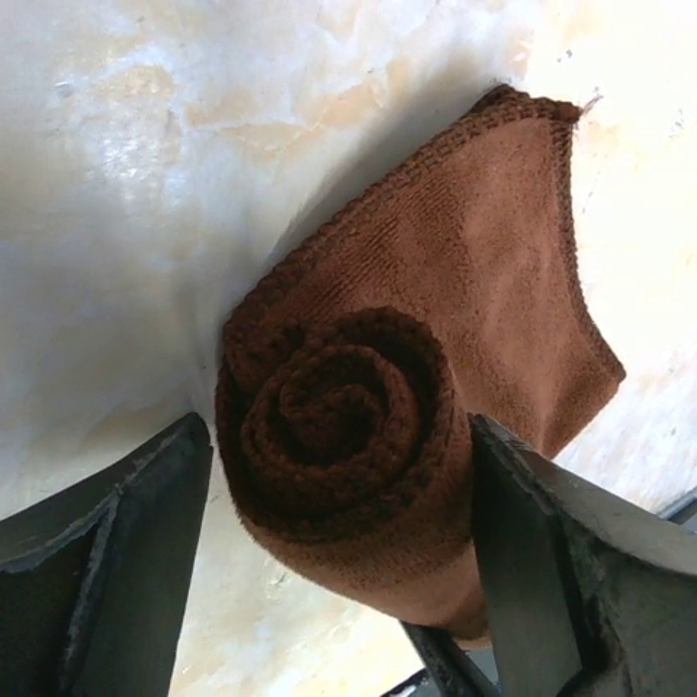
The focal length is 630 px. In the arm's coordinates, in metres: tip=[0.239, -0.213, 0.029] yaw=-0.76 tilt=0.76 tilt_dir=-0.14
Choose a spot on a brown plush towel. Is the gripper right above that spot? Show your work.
Brown plush towel: at (414, 325)
Where the gripper would land: (280, 392)
Error right in the image ≈ 0.007 m
Error up in the image ≈ 0.030 m
Image right, in the arm's axes = (cos(yaw), sin(yaw)) = (cos(-0.76), sin(-0.76)) = (0.725, -0.689)
Image up, in the arm's axes = (-sin(yaw), cos(yaw)) = (0.689, 0.725)
Move = error right · image right + error up · image up = 0.007 · (0.725, -0.689) + 0.030 · (0.689, 0.725) = (0.026, 0.017) m
Target = tip + move = (0.239, -0.213) + (0.026, 0.017) = (0.265, -0.196) m
Length of the move = √(0.026² + 0.017²) = 0.031 m
Lined up (within 0.02 m)? 0.031 ≥ 0.02, so no
